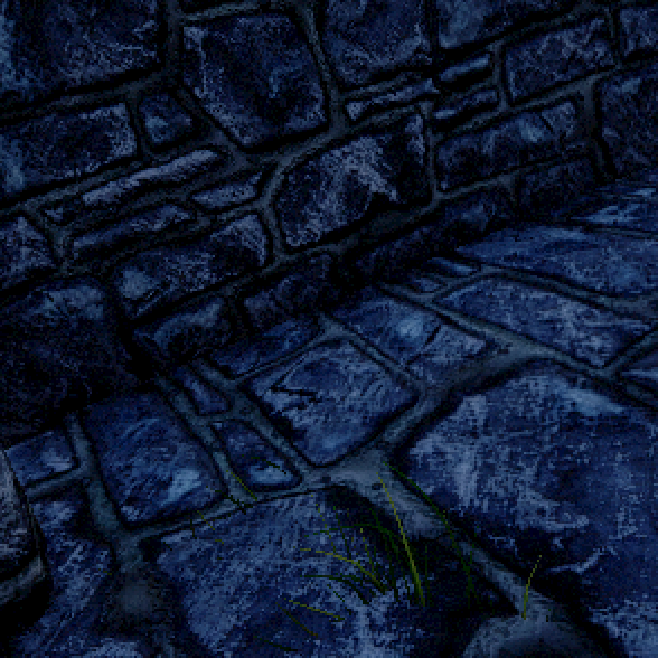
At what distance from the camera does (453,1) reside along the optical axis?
4.38 m

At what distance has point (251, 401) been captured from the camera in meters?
3.64

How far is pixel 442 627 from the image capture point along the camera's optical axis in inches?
85.1

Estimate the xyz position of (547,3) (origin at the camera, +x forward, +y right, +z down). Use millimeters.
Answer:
(4692, 1397, -2123)

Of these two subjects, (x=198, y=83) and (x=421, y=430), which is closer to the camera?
(x=421, y=430)

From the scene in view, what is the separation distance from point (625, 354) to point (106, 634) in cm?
239

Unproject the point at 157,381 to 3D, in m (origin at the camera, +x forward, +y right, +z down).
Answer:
(4.11, -1.01, 0.30)

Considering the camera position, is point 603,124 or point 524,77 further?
point 603,124

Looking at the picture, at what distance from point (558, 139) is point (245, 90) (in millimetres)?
2325

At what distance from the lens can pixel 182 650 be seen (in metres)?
2.28

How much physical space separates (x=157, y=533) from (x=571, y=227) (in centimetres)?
330

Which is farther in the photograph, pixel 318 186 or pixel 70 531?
pixel 318 186

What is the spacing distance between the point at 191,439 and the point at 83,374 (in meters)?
0.94

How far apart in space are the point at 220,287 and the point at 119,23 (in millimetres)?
1541

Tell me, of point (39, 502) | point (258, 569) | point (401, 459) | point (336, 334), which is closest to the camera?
point (258, 569)

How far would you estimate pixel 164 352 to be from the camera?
4153 millimetres

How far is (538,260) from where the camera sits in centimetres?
440

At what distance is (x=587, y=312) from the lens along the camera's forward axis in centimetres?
368

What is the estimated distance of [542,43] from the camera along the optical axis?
4.76 m

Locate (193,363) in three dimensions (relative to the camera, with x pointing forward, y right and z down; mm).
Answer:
(4213, -819, 199)

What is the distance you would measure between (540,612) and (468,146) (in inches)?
129

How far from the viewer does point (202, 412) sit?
144 inches

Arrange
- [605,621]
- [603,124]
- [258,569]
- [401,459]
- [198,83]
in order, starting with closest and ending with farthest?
[605,621]
[258,569]
[401,459]
[198,83]
[603,124]
